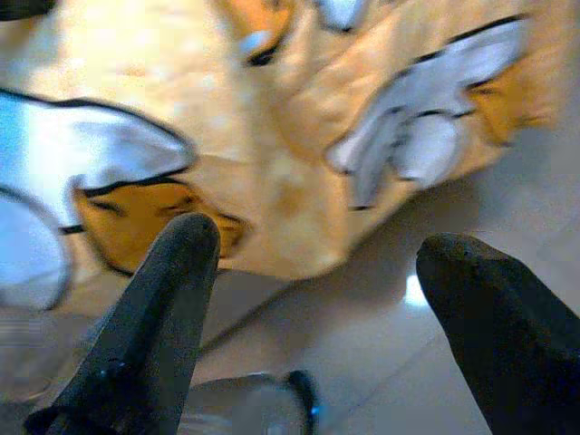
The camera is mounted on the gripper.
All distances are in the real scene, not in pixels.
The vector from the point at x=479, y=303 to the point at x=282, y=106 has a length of 29.3 cm.
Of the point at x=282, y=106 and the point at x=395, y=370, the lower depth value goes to the point at x=282, y=106.
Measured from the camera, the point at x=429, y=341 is 68.4 cm away.
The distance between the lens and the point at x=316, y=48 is 33.3 cm.
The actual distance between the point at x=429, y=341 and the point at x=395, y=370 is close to 8.4 cm.
